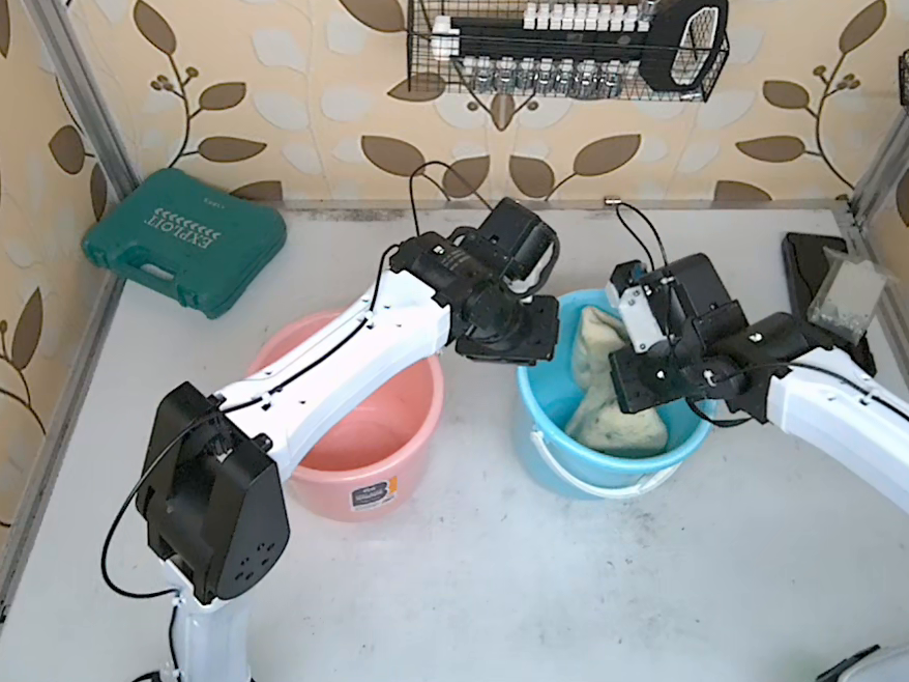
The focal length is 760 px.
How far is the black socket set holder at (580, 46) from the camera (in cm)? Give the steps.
Opposite edges: (580, 2), (580, 90)
True size ≈ 10.1 cm
Size in the image = 90 − 2 = 88 px
Depth = focal length × true size ÷ size in the image = 760 × 10.1 ÷ 88 = 87.2 cm
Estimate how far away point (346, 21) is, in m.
1.011
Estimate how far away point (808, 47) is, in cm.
104.7
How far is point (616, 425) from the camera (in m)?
0.843
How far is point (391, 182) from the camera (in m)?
1.221
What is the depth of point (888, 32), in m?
1.021
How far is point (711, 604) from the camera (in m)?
0.841
